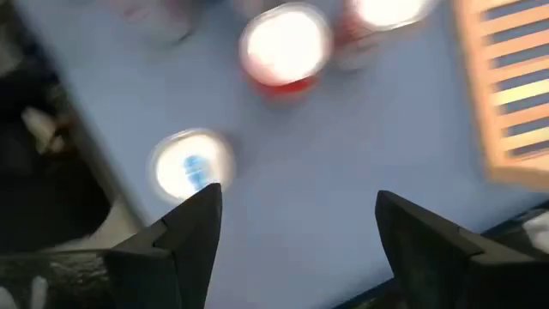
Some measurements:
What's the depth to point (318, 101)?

0.327 m

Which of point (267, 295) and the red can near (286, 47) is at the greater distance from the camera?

point (267, 295)

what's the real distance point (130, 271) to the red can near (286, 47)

0.197 m

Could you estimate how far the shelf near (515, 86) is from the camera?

0.298 m

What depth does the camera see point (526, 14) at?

0.300 m

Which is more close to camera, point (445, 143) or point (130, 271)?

point (130, 271)

